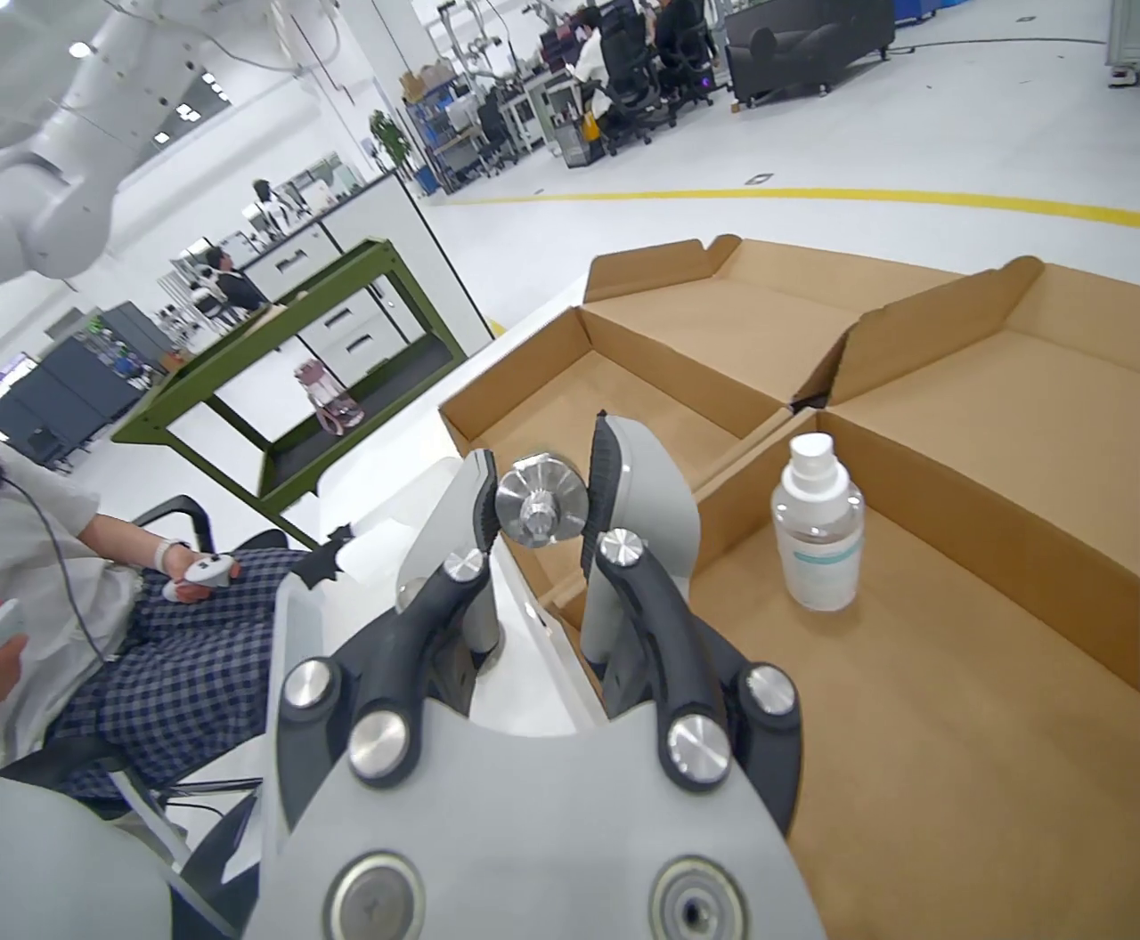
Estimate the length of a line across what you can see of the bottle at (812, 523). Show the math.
Actual size ≈ 4.0 cm
Edges: (774, 529), (863, 516)
Size in pixels = √((863 - 774)² + (529 - 516)²) = 90 px
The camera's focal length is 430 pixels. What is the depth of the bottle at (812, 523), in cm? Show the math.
Distance from the camera = focal length × actual size / size in pixels = 430 × 4.0 / 90 = 19.1 cm
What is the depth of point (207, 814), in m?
0.696
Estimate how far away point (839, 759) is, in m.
0.201
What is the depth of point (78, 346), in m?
3.999
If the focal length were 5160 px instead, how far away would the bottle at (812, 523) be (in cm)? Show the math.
Distance from the camera = focal length × actual size / size in pixels = 5160 × 4.0 / 90 = 229.3 cm
